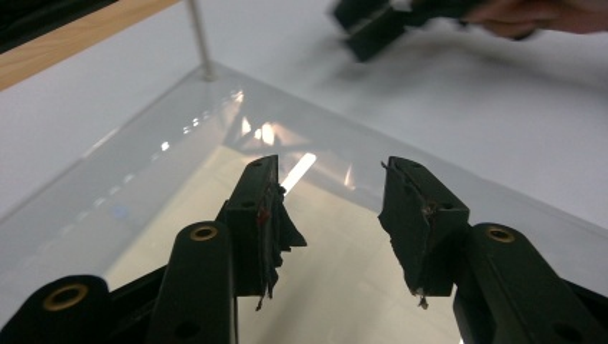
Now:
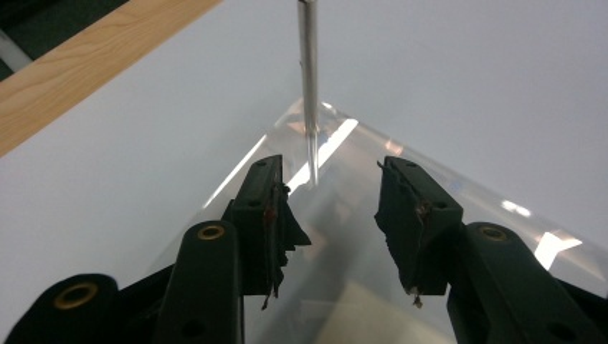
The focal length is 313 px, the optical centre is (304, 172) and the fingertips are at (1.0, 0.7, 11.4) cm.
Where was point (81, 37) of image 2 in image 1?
[51, 35]
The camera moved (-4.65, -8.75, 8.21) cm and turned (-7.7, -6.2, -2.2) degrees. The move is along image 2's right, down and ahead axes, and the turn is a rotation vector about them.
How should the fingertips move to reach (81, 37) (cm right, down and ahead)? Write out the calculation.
Match in image 1: (51, 35)
Lens distortion: small
With the camera's turn undone = (51, 35) rotated by (7.7, 6.2, 2.2) degrees = (94, -14)
Disparity in y = -14 - 37 = -51 px
Pixels from centre = -14 - 172 = -186 px
Depth = (focal length · move down - pixels from centre · move ahead) / disparity = (313 · (-8.75) - (-186) · 8.21) / (-51) = (-2738.75 - (-1527.06)) / (-51) = -1211.69 / (-51) = 23.8 cm
Right of the camera ≈ -17.2 cm
Down from the camera ≈ -10.3 cm
Offset = (right, down, depth) - fingertips = (-17.2, -10.3, 23.8) - (1.0, 0.7, 11.4) = (-18.2, -11.0, 12.4) cm
Between the fingers? no
